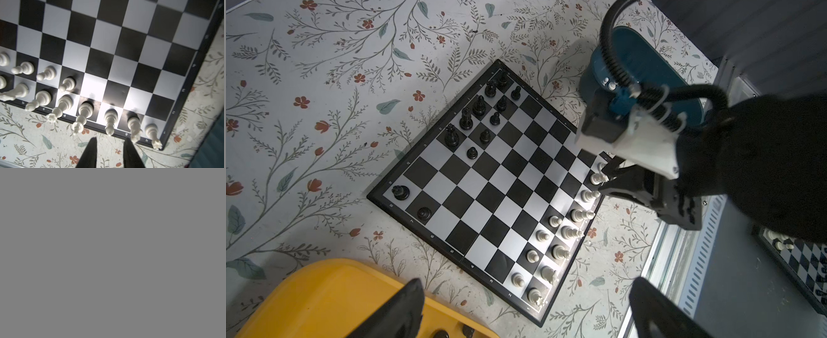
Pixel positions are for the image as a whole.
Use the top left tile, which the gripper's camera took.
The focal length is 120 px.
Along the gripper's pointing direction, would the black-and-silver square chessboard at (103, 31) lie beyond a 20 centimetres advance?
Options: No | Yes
No
